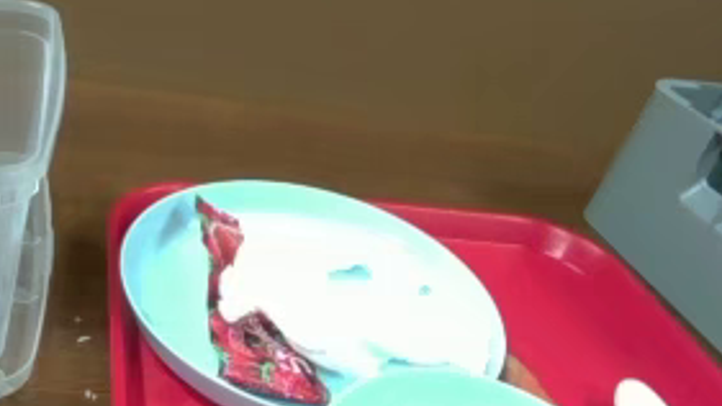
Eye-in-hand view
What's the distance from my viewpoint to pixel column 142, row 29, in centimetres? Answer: 58.2 centimetres
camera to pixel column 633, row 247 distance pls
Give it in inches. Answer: 21.8 inches
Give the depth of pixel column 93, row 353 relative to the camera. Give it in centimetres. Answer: 34.8 centimetres
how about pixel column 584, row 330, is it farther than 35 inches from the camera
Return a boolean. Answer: false
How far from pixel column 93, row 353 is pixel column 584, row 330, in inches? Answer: 10.3 inches
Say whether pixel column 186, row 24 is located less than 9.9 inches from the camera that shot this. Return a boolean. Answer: false
